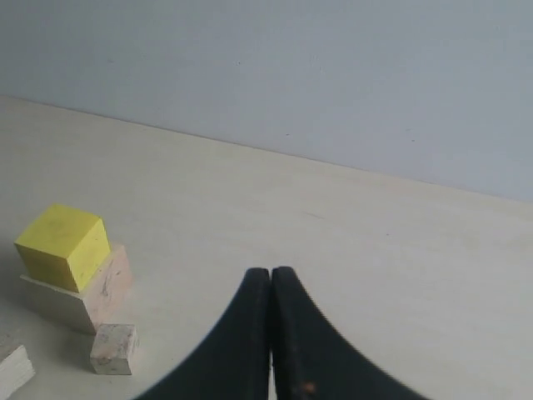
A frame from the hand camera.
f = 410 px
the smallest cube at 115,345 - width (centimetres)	4.5
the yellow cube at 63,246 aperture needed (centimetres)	8.3
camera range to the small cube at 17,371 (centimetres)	43.6
